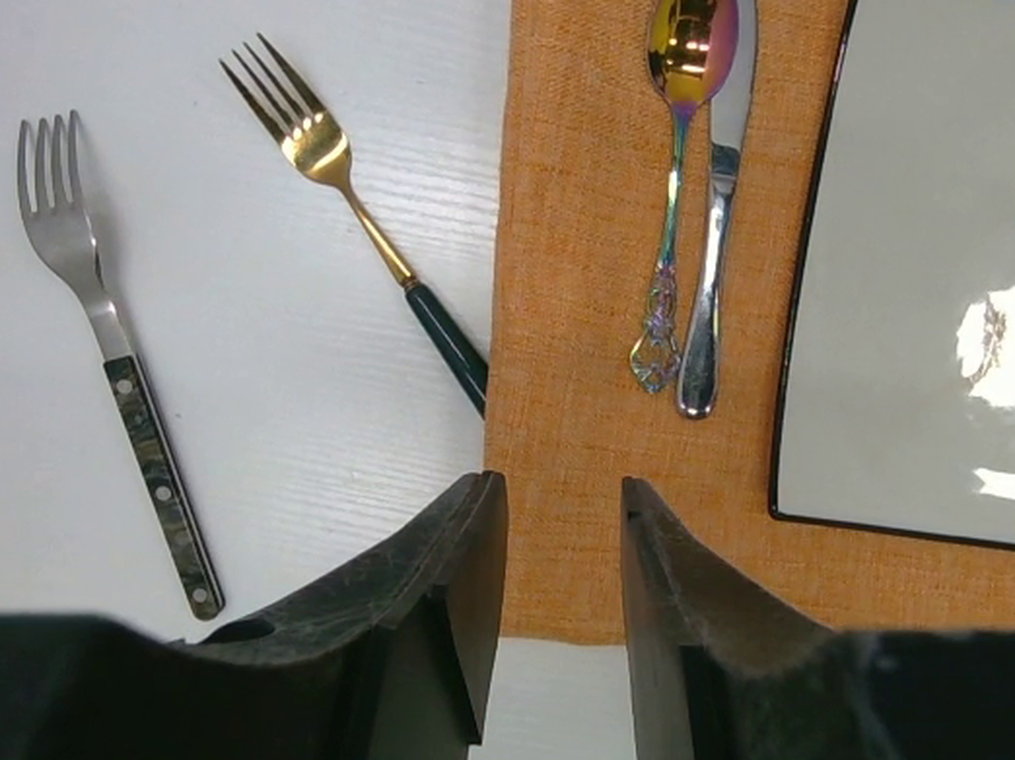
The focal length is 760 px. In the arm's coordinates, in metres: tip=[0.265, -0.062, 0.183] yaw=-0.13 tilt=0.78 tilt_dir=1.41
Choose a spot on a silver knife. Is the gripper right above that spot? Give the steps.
Silver knife: pixel (728, 113)
Where the gripper would land: (562, 402)
Offset right in the picture ≈ 0.064 m
Offset up in the picture ≈ 0.116 m
Picture right, in the arm's axes = (cos(yaw), sin(yaw)) = (cos(-0.13), sin(-0.13)) = (0.992, -0.130)
Picture up, in the arm's axes = (-sin(yaw), cos(yaw)) = (0.130, 0.992)
Move = offset right × picture right + offset up × picture up = 0.064 × (0.992, -0.130) + 0.116 × (0.130, 0.992) = (0.079, 0.107) m
New position = tip + move = (0.265, -0.062) + (0.079, 0.107) = (0.344, 0.045) m
Distance to move = √(0.079² + 0.107²) = 0.133 m
Lined up (within 0.02 m)? 0.133 ≥ 0.02, so no
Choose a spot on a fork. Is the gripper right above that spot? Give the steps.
Fork: pixel (296, 119)
Where the gripper would land: (562, 402)
Offset right in the picture ≈ -0.107 m
Offset up in the picture ≈ 0.112 m
Picture right, in the arm's axes = (cos(yaw), sin(yaw)) = (cos(-0.13), sin(-0.13)) = (0.992, -0.130)
Picture up, in the arm's axes = (-sin(yaw), cos(yaw)) = (0.130, 0.992)
Move = offset right × picture right + offset up × picture up = -0.107 × (0.992, -0.130) + 0.112 × (0.130, 0.992) = (-0.092, 0.125) m
New position = tip + move = (0.265, -0.062) + (-0.092, 0.125) = (0.173, 0.063) m
Distance to move = √((-0.092)² + 0.125²) = 0.155 m
Lined up (within 0.02 m)? 0.155 ≥ 0.02, so no
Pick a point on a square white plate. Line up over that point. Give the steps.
Square white plate: pixel (988, 385)
Where the gripper would land: (562, 402)
Offset right in the picture ≈ 0.176 m
Offset up in the picture ≈ 0.008 m
Picture right, in the arm's axes = (cos(yaw), sin(yaw)) = (cos(-0.13), sin(-0.13)) = (0.992, -0.130)
Picture up, in the arm's axes = (-sin(yaw), cos(yaw)) = (0.130, 0.992)
Move = offset right × picture right + offset up × picture up = 0.176 × (0.992, -0.130) + 0.008 × (0.130, 0.992) = (0.176, -0.015) m
New position = tip + move = (0.265, -0.062) + (0.176, -0.015) = (0.441, -0.077) m
Distance to move = √(0.176² + (-0.015)²) = 0.177 m
Lined up before moving (within 0.02 m)? 0.177 ≥ 0.02, so no
